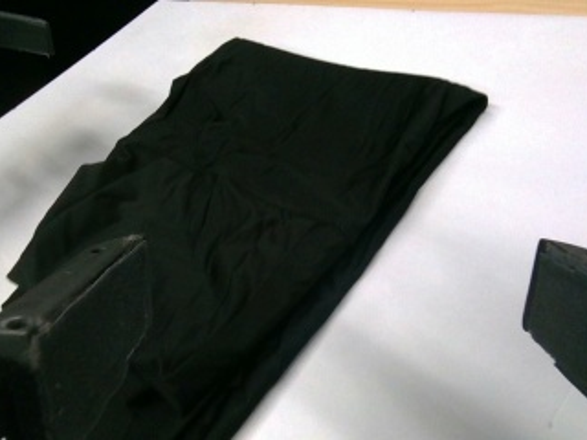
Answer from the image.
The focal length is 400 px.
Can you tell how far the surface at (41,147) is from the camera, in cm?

about 39 cm

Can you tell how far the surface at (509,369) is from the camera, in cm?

about 14 cm

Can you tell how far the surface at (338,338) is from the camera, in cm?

about 17 cm

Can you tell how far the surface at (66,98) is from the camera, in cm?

about 45 cm

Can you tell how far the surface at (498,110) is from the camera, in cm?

about 22 cm

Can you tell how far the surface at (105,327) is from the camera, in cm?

about 7 cm

